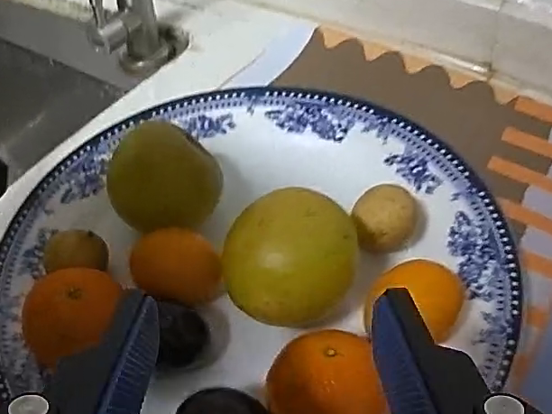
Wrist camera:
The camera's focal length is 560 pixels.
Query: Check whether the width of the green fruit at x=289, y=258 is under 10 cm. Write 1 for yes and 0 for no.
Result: 1
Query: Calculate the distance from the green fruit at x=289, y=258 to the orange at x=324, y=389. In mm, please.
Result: 45 mm
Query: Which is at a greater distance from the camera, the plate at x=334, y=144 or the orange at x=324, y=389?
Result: the plate
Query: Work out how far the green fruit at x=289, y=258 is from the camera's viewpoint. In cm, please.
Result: 18.0 cm
